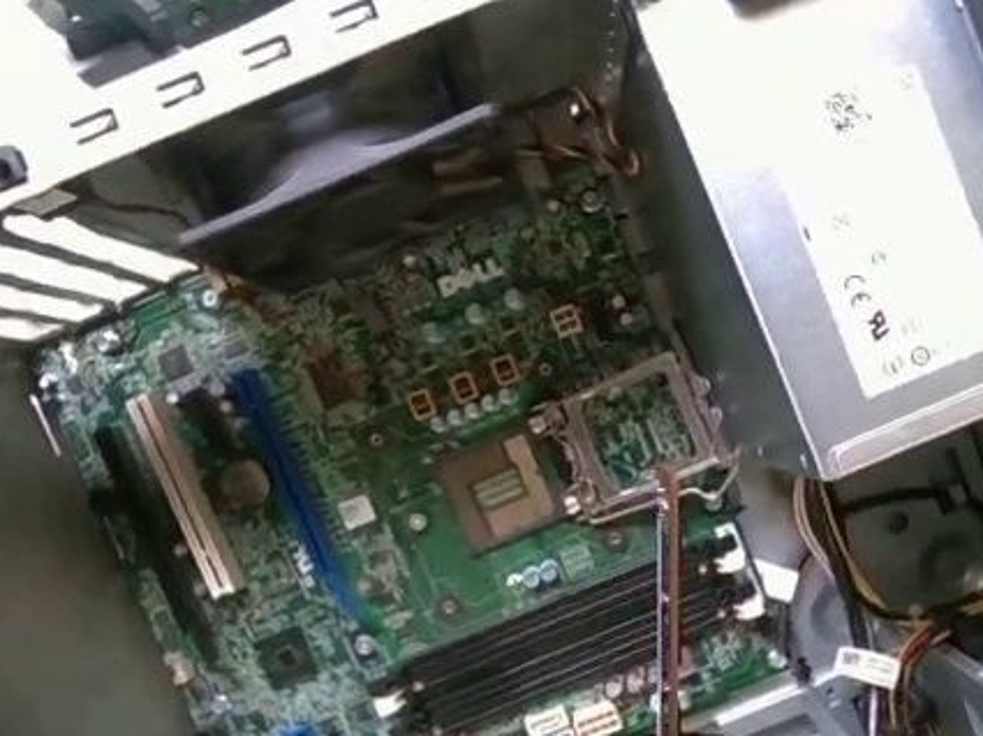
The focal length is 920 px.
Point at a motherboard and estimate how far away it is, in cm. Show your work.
Location: (371, 484)
Opposite edges: (155, 635), (705, 412)
Size in the image = sqrt((705 - 155)^2 + (635 - 412)^2) = 593 px
Real size ≈ 24.6 cm
Distance = focal length * real size / size in the image = 920 * 24.6 / 593 = 38.2 cm
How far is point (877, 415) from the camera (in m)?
0.235
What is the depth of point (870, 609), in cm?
38.0
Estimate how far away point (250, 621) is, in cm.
38.1
